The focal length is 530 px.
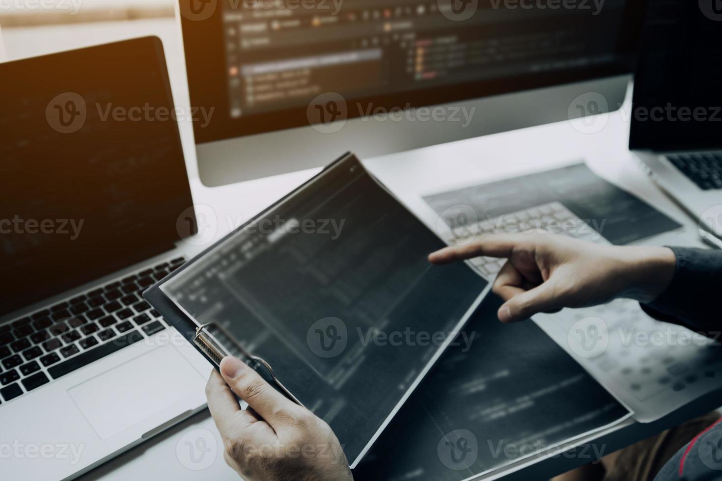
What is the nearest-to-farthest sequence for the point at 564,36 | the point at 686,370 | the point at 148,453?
the point at 148,453, the point at 686,370, the point at 564,36

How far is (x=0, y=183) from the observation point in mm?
550

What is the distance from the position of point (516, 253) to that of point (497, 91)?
297 millimetres

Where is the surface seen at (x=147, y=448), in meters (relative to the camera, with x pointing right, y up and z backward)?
(-0.20, -0.19, -0.49)

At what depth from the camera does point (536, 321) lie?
0.63 m

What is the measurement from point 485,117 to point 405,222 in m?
0.28

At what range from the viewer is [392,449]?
0.49 meters

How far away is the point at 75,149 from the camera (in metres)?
0.59

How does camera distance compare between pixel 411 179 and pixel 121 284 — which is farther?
pixel 411 179

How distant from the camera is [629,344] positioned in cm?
61

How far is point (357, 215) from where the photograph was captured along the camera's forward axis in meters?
0.63

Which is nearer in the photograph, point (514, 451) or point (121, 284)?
point (514, 451)

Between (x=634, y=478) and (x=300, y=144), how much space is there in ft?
2.17

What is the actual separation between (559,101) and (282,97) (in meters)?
0.46

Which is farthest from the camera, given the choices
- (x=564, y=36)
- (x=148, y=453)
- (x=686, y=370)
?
(x=564, y=36)

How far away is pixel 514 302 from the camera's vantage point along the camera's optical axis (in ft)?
1.86

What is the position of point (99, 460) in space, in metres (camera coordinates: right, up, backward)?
(-0.23, -0.19, -0.47)

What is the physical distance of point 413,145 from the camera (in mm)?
811

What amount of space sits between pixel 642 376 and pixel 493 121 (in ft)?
1.43

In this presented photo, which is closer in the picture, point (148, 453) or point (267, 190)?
point (148, 453)

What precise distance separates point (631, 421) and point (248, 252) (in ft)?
1.37

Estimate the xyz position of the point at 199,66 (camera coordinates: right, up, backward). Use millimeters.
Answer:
(-187, 202, -613)

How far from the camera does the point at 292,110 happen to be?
27.5 inches
